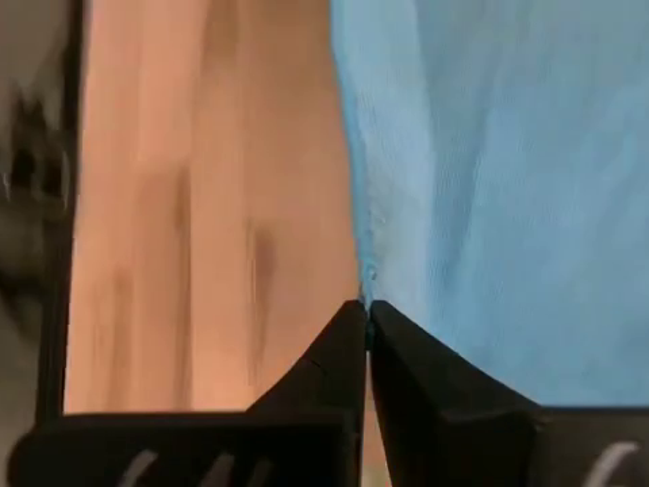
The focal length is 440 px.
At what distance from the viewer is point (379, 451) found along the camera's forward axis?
230 mm

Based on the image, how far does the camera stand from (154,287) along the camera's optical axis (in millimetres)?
292

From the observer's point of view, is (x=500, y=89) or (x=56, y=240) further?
(x=56, y=240)

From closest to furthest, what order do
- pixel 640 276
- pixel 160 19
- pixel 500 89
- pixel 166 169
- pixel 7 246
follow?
1. pixel 640 276
2. pixel 500 89
3. pixel 166 169
4. pixel 160 19
5. pixel 7 246

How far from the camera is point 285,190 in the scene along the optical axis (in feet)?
0.93

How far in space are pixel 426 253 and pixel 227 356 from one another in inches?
5.29

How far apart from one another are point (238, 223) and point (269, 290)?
5.0 centimetres

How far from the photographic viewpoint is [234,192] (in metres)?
0.29

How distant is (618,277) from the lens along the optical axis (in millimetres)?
217

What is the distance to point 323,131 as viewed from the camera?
0.29 m

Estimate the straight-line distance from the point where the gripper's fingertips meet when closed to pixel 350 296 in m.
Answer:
0.15

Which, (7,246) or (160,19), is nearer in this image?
(160,19)

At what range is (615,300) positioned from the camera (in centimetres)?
21.5

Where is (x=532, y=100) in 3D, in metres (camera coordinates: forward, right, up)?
(0.237, 0.113, 0.077)

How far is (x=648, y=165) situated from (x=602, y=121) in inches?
1.27

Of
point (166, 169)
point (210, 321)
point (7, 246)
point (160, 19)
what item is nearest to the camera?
point (210, 321)

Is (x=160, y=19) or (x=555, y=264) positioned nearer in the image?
(x=555, y=264)

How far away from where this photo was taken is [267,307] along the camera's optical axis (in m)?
0.27

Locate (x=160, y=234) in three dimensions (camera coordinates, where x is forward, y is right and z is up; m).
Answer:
(0.301, -0.113, 0.006)

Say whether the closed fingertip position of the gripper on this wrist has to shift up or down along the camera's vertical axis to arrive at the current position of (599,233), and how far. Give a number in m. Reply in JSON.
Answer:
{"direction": "up", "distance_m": 0.024}

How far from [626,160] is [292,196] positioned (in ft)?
0.61

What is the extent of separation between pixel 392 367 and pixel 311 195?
20.9cm

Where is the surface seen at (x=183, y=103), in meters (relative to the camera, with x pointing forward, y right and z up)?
(0.323, -0.104, 0.103)

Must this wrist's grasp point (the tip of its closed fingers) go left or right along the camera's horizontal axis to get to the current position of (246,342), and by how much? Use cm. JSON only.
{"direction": "left", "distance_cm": 5.8}

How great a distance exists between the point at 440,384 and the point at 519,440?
0.03 metres

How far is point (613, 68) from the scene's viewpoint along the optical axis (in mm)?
234

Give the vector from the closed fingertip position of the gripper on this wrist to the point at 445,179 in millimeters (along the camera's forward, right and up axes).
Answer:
(127, 54, 53)
